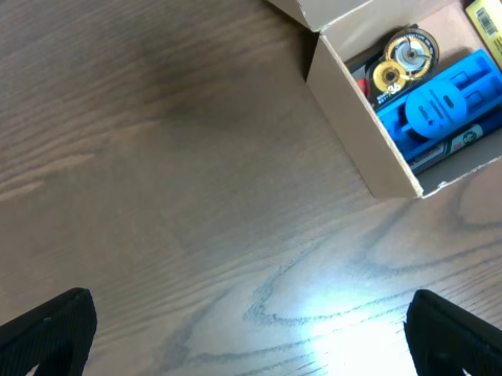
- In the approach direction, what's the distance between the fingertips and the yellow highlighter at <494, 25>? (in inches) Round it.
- ~11 in
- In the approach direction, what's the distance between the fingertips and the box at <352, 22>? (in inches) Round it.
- ~8 in
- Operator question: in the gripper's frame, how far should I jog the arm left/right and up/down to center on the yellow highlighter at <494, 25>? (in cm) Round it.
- right: 23 cm, up: 7 cm
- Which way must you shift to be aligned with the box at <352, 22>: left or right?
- right
